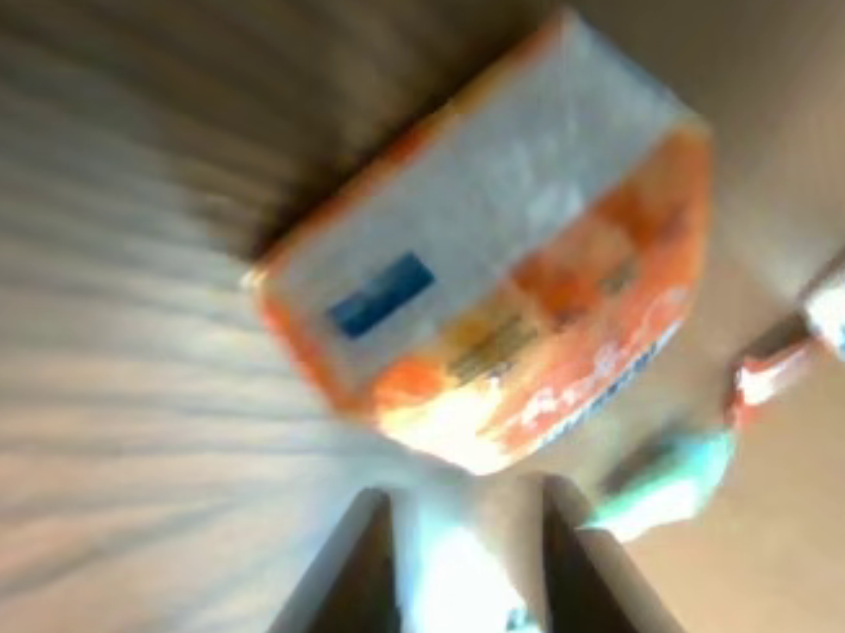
In the wrist camera, up or down from the end effector centerline, how far is the orange box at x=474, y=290 in millimetres? Return JSON. Positive means down.
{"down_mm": -27}

What's the depth to the orange box in millimetres? Return JSON.
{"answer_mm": 95}

In which direction and by how much should the end effector translate sideways to align with the orange box in millimetres? Return JSON. Positive means left.
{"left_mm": -3}

